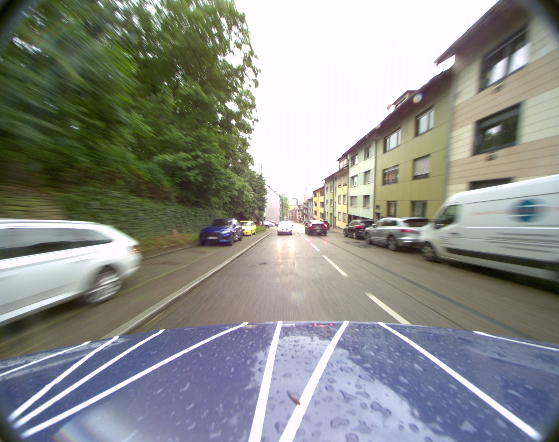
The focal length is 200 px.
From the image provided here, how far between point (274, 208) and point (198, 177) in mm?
61721

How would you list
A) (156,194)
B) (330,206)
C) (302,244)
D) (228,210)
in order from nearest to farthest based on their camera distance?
1. (156,194)
2. (302,244)
3. (228,210)
4. (330,206)

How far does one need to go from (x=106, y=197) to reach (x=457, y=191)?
15701mm

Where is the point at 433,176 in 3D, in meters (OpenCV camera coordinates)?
(8.94, -2.75, 11.46)

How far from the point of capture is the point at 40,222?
17.9ft

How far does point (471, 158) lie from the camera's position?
908cm

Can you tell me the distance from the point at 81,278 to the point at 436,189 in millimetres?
14871

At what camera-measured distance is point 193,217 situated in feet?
46.1

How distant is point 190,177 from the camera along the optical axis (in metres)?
11.1

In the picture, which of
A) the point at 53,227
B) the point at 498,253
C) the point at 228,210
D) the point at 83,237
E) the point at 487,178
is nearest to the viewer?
the point at 83,237

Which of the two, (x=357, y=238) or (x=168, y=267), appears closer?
(x=168, y=267)

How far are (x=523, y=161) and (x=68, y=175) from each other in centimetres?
1531

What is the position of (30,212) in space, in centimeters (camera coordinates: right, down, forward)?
(-675, -29, 529)

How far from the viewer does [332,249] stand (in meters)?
11.0

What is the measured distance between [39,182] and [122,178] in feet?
7.02

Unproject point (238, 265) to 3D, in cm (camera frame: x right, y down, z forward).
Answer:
(-170, 167, 785)

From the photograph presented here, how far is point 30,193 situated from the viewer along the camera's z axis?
213 inches

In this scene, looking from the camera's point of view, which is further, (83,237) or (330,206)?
(330,206)

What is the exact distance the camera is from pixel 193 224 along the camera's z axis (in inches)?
557

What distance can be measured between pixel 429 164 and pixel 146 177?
15659mm

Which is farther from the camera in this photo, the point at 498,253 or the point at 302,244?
the point at 302,244

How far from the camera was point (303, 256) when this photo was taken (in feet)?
30.4

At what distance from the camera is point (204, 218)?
1604 centimetres
